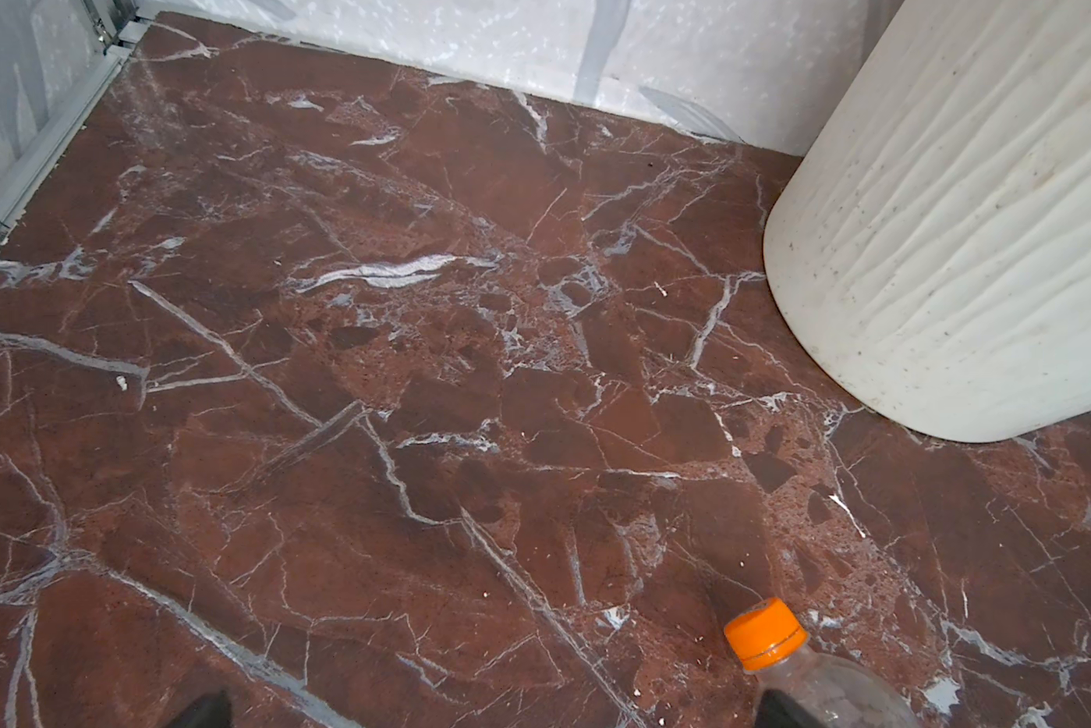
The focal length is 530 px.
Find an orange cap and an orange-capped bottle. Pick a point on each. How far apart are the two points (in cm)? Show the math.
Orange cap: pixel (766, 634), depth ≈ 22.8 cm
Orange-capped bottle: pixel (849, 699), depth ≈ 20.9 cm
Gap across the image ≈ 2.8 cm
Depth gap = 22.8 − 20.9 = 1.9 cm
Distance = √(gap across the image² + depth gap²) = √(2.8² + 1.9²) = 3.4 cm
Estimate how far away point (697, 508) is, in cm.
29.1
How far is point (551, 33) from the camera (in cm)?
40.8
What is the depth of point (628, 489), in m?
0.291
